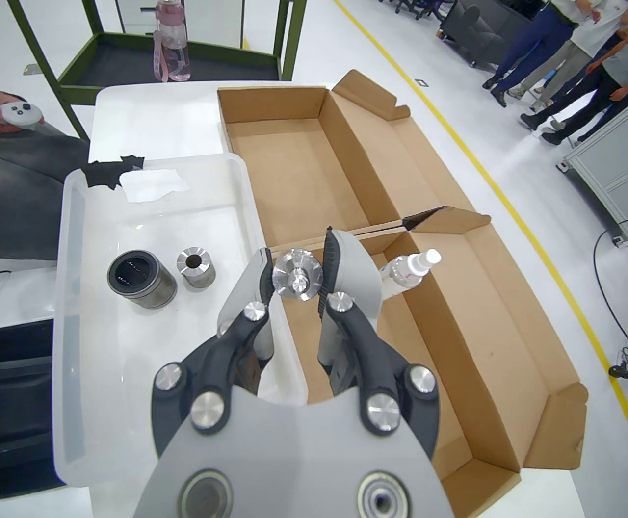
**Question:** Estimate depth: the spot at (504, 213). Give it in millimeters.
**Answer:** 1490mm, roughly.

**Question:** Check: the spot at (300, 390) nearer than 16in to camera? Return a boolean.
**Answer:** True

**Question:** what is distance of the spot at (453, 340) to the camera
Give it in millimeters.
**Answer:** It's about 295mm away.

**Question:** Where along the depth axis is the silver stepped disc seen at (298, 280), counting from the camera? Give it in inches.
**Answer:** Looks like 4.3in.

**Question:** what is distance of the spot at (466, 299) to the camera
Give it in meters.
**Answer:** I'd estimate 0.328m.

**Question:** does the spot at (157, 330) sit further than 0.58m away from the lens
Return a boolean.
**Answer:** False

